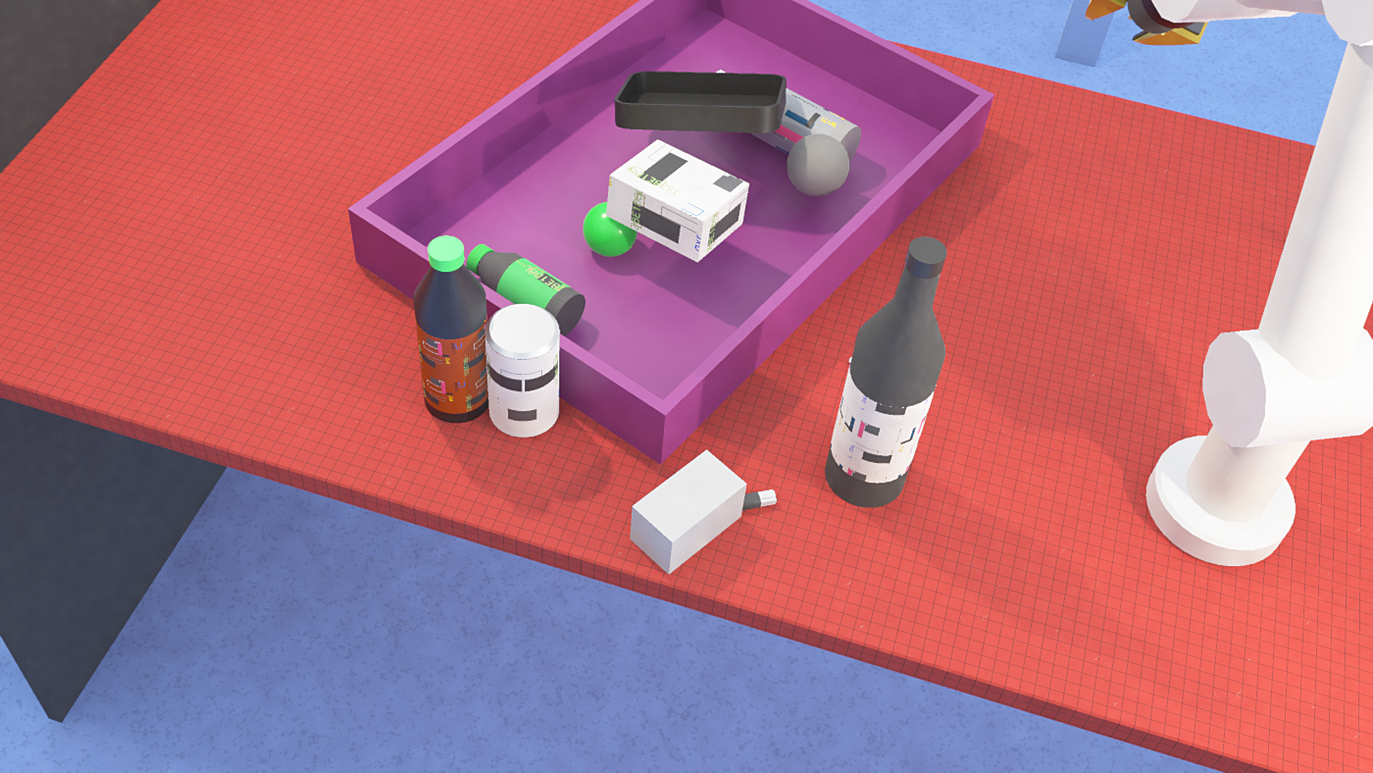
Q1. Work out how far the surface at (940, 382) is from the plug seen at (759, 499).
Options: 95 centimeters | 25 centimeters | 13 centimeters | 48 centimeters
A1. 25 centimeters

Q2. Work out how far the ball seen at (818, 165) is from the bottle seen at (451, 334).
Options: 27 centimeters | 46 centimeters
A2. 46 centimeters

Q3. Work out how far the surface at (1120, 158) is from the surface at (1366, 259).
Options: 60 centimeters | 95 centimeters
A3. 60 centimeters

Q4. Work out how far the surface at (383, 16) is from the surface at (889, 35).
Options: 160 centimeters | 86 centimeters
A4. 160 centimeters

